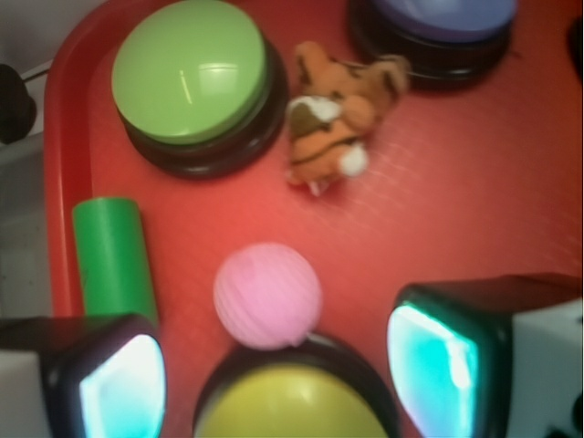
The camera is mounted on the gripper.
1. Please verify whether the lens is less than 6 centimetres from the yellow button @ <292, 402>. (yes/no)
No.
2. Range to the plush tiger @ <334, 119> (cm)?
11.9 centimetres.
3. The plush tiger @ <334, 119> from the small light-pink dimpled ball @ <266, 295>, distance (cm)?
7.2 centimetres.
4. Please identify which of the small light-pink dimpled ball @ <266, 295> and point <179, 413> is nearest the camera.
The small light-pink dimpled ball @ <266, 295>.
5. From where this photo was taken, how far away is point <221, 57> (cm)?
12.6 centimetres.
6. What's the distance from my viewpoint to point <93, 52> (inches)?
6.7 inches.
